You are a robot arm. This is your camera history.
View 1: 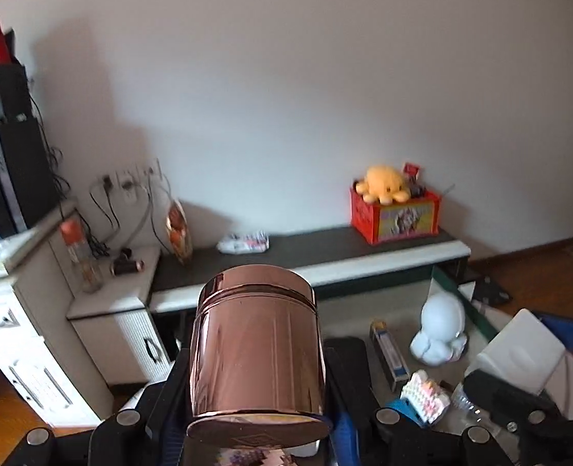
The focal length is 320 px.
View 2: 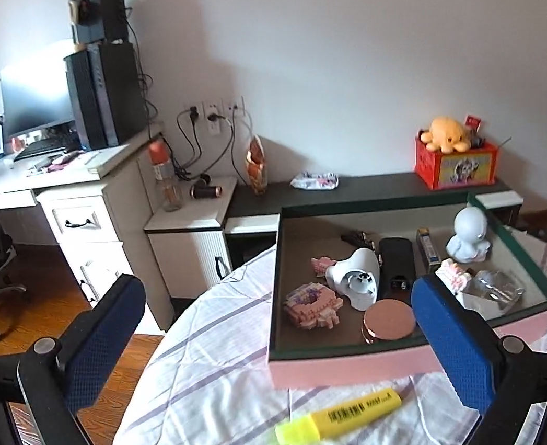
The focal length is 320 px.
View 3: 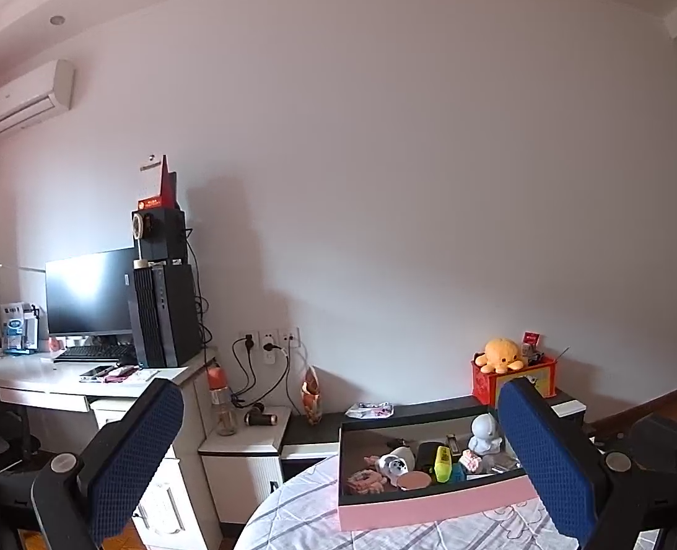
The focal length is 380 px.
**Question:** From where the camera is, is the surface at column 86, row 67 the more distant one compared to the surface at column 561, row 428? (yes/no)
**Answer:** yes

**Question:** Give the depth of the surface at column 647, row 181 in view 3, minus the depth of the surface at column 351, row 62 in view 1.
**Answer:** 0.461 meters

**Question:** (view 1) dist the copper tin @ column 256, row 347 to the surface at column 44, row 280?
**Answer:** 0.986 meters

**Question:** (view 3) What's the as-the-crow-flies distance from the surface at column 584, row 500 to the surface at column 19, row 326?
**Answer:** 2.350 meters

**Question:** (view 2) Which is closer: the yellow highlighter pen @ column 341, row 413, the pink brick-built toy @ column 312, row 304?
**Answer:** the yellow highlighter pen

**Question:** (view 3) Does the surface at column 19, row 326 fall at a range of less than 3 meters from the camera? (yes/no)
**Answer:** yes

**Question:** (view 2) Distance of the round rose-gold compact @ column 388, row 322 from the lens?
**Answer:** 0.247 meters

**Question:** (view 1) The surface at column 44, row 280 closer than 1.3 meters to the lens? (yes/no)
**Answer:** yes

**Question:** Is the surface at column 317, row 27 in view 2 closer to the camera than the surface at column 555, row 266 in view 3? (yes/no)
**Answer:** yes

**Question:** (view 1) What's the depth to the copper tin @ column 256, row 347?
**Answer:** 0.085 meters

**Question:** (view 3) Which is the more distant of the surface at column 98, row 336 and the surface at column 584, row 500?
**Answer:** the surface at column 98, row 336

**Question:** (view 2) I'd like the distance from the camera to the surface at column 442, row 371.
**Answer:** 0.247 meters

